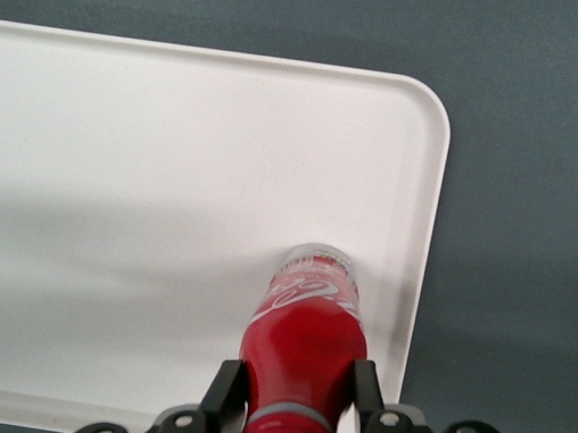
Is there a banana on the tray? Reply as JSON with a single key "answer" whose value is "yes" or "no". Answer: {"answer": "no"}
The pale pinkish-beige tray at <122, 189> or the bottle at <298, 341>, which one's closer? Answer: The bottle
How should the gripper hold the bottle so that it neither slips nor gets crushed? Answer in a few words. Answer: Firmly, but without squeezing too hard.
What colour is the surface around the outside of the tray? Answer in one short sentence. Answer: The surface is dark bluish-grey.
